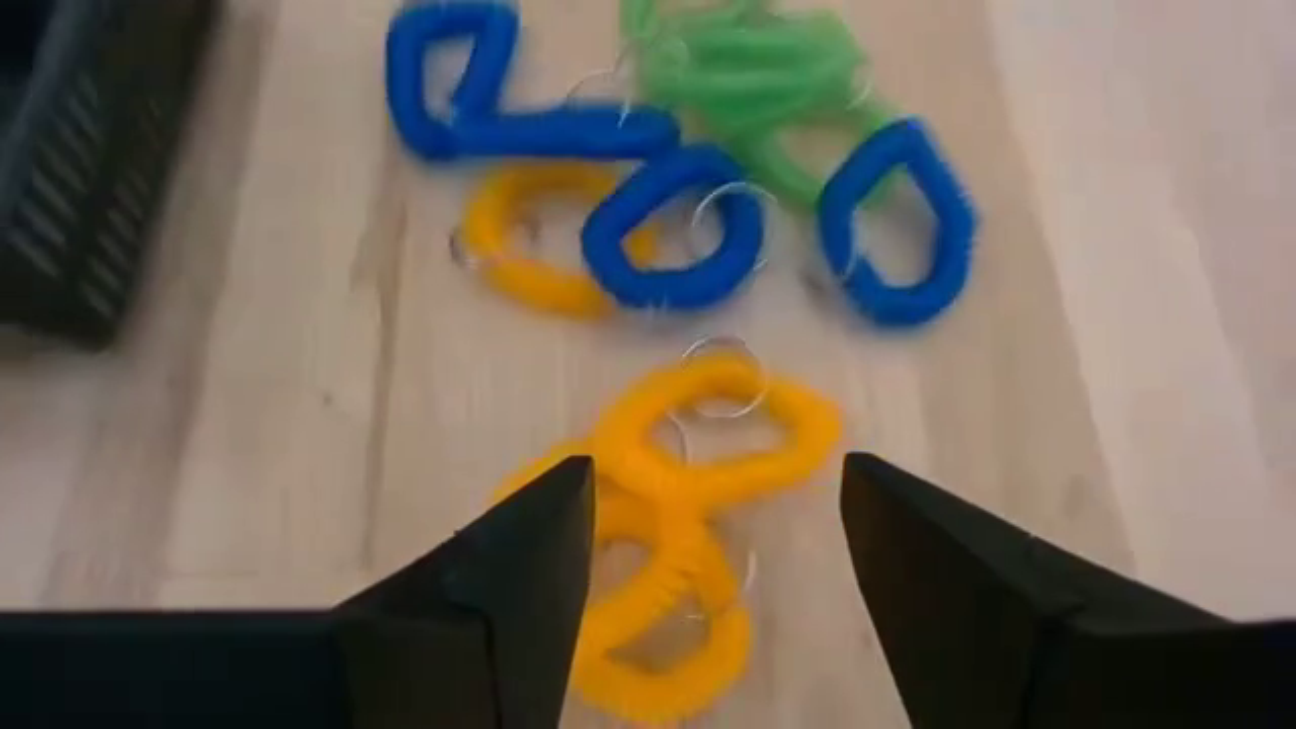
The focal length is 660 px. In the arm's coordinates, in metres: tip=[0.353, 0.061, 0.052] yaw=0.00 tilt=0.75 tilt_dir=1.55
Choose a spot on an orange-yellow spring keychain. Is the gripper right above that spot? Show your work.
Orange-yellow spring keychain: pixel (659, 493)
Where the gripper would land: (693, 521)
Gap right in the picture: about -0.007 m
Gap up in the picture: about 0.006 m
Picture right, in the arm's axes = (cos(yaw), sin(yaw)) = (cos(0.00), sin(0.00)) = (1.000, 0.000)
Picture up, in the arm's axes = (-sin(yaw), cos(yaw)) = (0.000, 1.000)
Move = gap right * picture right + gap up * picture up = -0.007 * (1.000, 0.000) + 0.006 * (0.000, 1.000) = (-0.007, 0.006) m
Goal = tip + move = (0.353, 0.061) + (-0.007, 0.006) = (0.346, 0.067) m
Distance to move = sqrt((-0.007)^2 + 0.006^2) = 0.009 m
Lined up (within 0.02 m)? 0.009 < 0.02, so yes
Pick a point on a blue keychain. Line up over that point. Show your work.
Blue keychain: pixel (894, 304)
Where the gripper would land: (693, 521)
Gap right in the picture: about 0.056 m
Gap up in the picture: about 0.058 m
Picture right, in the arm's axes = (cos(yaw), sin(yaw)) = (cos(0.00), sin(0.00)) = (1.000, 0.000)
Picture up, in the arm's axes = (-sin(yaw), cos(yaw)) = (0.000, 1.000)
Move = gap right * picture right + gap up * picture up = 0.056 * (1.000, 0.000) + 0.058 * (0.000, 1.000) = (0.056, 0.058) m
Goal = tip + move = (0.353, 0.061) + (0.056, 0.058) = (0.409, 0.119) m
Distance to move = sqrt(0.056^2 + 0.058^2) = 0.081 m
Already lined up (within 0.02 m)? 0.081 >= 0.02, so no
